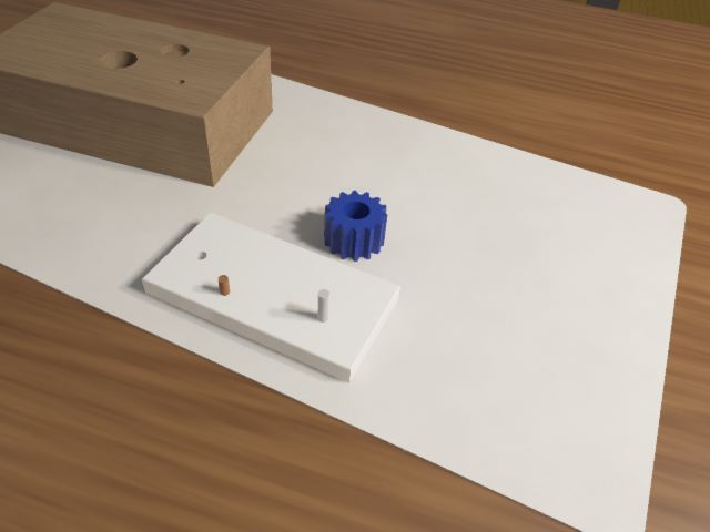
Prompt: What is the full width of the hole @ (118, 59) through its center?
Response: 20 mm

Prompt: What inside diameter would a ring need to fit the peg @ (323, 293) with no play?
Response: 5 mm

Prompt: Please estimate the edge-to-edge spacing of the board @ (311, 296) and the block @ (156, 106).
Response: 31 mm

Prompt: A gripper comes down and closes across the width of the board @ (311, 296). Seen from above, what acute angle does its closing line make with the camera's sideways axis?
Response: 68 deg

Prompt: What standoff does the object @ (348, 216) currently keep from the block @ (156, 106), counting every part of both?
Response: 69 mm

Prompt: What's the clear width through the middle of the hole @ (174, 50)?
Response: 16 mm

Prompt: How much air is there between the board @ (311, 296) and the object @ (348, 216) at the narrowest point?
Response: 10 mm

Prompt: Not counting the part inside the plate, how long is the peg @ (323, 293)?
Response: 16 mm

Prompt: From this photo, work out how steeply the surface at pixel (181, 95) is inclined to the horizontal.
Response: 0 deg

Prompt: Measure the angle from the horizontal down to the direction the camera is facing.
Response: 46 deg

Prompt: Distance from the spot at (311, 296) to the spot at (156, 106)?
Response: 126 mm

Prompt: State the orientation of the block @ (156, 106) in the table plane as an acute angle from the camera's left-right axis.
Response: 17 deg

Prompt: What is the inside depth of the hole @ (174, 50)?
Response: 4 mm

